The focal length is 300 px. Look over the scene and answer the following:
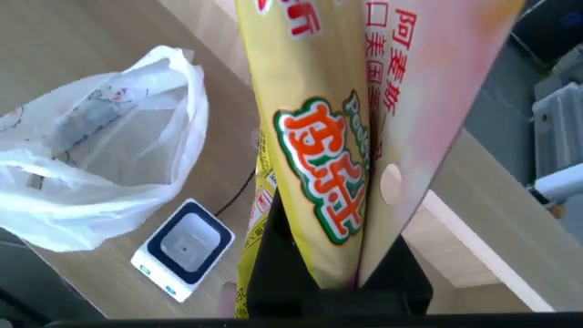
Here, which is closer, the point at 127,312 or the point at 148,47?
the point at 127,312

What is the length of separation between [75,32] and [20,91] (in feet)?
0.48

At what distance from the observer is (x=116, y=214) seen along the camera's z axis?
1.387 feet

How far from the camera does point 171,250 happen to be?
44.6 centimetres

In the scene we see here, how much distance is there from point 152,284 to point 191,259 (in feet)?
0.21

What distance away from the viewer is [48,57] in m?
0.47

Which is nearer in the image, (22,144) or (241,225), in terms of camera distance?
(22,144)

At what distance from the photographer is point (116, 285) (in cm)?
41.6

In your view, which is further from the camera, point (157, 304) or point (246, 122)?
point (246, 122)

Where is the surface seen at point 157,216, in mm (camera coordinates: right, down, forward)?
(-217, 90, 477)

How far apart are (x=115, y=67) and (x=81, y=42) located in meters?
0.07

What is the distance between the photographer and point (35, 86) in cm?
44.3

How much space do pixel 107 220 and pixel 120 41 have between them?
33.4 centimetres

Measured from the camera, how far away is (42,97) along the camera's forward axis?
16.35 inches

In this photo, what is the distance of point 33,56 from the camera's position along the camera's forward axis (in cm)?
46.1

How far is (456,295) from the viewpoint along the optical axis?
23.18 inches

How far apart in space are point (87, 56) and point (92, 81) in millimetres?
86

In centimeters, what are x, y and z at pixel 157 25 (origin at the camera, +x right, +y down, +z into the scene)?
(-26.8, -26.9, 58.8)

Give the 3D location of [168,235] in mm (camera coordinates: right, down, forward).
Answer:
(-189, 114, 451)

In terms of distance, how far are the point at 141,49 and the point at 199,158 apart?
0.24m

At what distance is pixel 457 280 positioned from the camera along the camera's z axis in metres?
0.59
